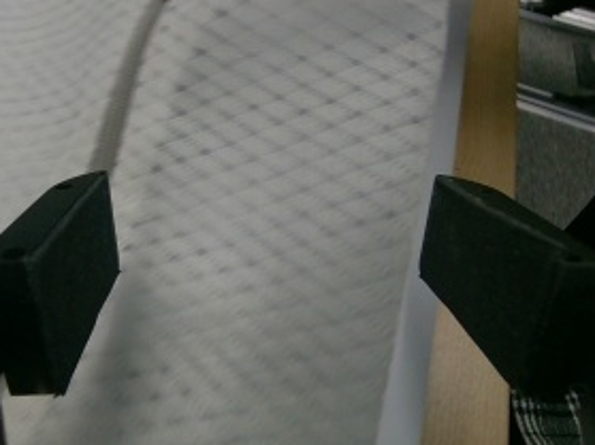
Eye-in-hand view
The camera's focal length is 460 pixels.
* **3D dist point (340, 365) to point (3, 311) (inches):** 3.5
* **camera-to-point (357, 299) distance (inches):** 5.4
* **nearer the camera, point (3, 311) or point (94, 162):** point (3, 311)
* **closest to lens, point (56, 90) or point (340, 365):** point (340, 365)
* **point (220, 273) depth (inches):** 5.2
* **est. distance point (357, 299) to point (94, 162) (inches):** 3.6
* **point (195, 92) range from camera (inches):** 5.9
